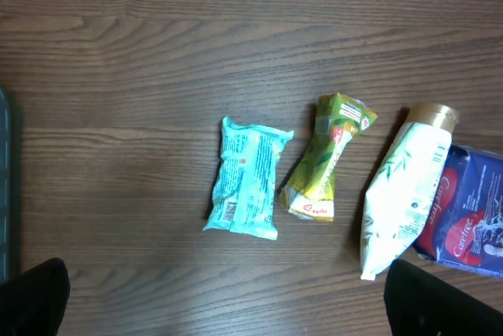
- how far forward along the approach axis is the barcode at x=230, y=208 relative to the finger tips
Use millimetres. Just the number.
= 207
- Could you work out how far sideways the hand has to go to line up with the barcode at x=230, y=208? Use millimetres.
= 10 right
- Quick one: fingertip distance to the teal packet at x=254, y=143? Use millimetres. Just the number.
= 242
